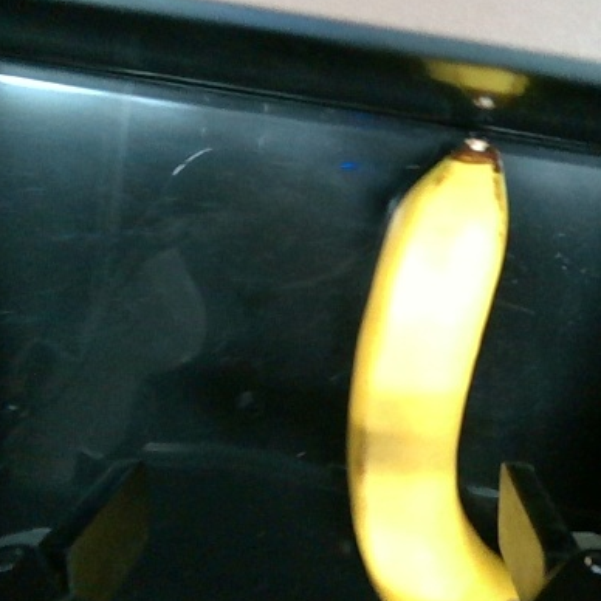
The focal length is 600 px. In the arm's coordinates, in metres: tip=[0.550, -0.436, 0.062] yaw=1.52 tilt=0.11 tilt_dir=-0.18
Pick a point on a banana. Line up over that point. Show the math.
Banana: at (437, 578)
Going straight down, the gripper lands at: (335, 405)
Error right in the picture ~ 0.034 m
Error up in the picture ~ -0.042 m
Picture right, in the arm's axes = (cos(yaw), sin(yaw)) = (cos(1.52), sin(1.52)) = (0.051, 0.999)
Picture up, in the arm's axes = (-sin(yaw), cos(yaw)) = (-0.999, 0.051)
Move = error right * picture right + error up * picture up = 0.034 * (0.051, 0.999) + (-0.042) * (-0.999, 0.051) = (0.044, 0.032) m
Target = tip + move = (0.550, -0.436) + (0.044, 0.032) = (0.594, -0.404) m
Distance to move = sqrt(0.044**2 + 0.032**2) = 0.054 m
Lined up to begin with (within 0.02 m)? 0.054 >= 0.02, so no
